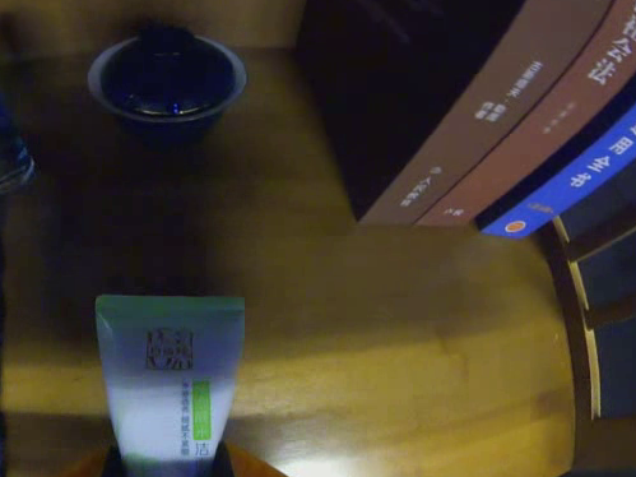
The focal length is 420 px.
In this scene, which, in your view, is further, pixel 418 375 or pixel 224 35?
pixel 224 35

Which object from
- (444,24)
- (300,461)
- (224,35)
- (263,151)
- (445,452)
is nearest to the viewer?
(444,24)

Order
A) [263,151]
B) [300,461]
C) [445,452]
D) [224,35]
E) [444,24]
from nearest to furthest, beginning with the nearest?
[444,24] < [300,461] < [445,452] < [263,151] < [224,35]

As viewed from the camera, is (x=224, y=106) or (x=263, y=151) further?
(x=263, y=151)

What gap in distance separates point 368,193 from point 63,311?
0.159m

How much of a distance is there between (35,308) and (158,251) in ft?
0.218

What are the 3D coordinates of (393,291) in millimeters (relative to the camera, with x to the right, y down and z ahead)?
(39, 29, 210)

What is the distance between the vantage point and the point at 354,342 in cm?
19.2

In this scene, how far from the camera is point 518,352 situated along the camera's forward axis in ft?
0.716

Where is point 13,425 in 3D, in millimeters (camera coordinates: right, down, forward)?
(-125, 93, 126)

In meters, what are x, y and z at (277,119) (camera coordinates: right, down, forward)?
(-0.020, -0.081, 0.241)

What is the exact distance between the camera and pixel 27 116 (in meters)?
0.199

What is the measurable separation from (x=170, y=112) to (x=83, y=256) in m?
0.088

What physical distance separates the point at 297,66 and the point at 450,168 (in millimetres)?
154

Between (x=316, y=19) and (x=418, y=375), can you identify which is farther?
(x=316, y=19)

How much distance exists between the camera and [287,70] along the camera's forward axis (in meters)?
0.266

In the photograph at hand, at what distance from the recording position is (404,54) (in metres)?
0.154

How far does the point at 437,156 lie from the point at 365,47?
0.072m

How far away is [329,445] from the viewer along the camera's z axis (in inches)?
6.57

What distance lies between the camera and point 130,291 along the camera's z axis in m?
0.172

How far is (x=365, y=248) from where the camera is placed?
216mm

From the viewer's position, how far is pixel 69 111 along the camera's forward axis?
0.208m
